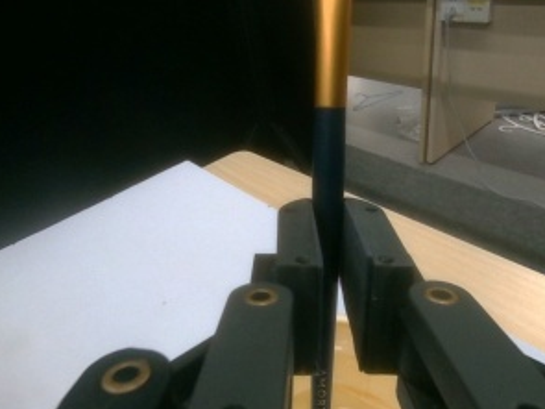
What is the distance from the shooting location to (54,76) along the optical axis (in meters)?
0.747

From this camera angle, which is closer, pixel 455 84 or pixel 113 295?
pixel 113 295

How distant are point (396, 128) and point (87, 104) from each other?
1607 mm

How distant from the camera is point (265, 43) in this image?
3.708 feet

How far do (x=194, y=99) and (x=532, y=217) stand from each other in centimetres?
120.2

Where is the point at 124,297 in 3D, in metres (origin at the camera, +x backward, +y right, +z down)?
(-0.383, -0.139, 0.087)

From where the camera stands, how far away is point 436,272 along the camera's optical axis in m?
0.373

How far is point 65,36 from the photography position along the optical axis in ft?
2.444

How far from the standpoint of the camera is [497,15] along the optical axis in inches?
48.86

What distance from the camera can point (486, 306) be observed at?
1.097 feet

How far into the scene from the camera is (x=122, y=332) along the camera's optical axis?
0.348 metres

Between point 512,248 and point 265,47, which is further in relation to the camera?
point 512,248

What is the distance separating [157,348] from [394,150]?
1712mm

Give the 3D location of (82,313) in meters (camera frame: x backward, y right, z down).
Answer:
(-0.373, -0.174, 0.100)

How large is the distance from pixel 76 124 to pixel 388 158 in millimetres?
1375

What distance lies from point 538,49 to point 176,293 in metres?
1.363

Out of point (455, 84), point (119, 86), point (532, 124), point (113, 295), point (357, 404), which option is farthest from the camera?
point (532, 124)

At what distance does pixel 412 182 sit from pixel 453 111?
0.343 metres

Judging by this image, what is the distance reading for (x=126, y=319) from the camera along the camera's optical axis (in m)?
0.361

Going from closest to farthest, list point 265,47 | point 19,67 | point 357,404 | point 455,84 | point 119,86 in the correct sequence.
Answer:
point 357,404 → point 19,67 → point 119,86 → point 265,47 → point 455,84

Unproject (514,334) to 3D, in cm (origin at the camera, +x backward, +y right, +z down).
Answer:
(-30.9, 19.3, 10.3)

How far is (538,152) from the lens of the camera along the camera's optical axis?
1.677 metres

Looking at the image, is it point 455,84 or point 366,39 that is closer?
point 455,84
